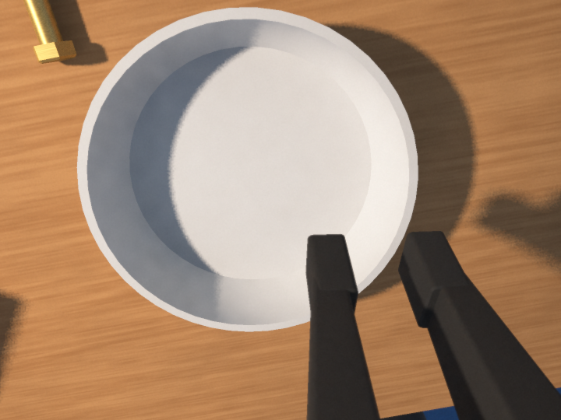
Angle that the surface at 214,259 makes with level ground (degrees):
0
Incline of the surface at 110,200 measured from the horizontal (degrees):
71
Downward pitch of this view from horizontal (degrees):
68
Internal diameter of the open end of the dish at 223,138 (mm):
113
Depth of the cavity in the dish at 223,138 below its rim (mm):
23
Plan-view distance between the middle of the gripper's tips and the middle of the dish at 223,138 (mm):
33
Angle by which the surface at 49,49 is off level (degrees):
0
